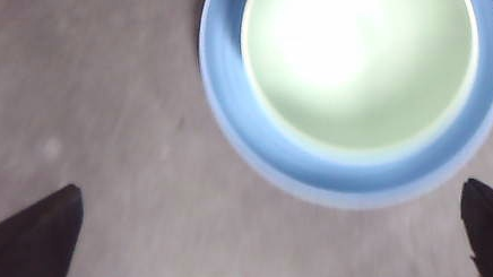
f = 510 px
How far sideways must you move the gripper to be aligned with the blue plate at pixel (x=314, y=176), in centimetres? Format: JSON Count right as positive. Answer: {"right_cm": 2.5}
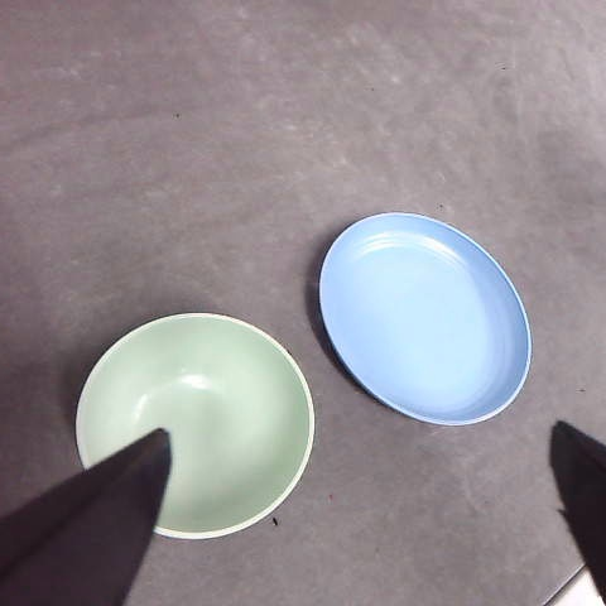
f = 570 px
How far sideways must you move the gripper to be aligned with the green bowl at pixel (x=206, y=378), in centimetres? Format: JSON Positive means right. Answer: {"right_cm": -11.1}
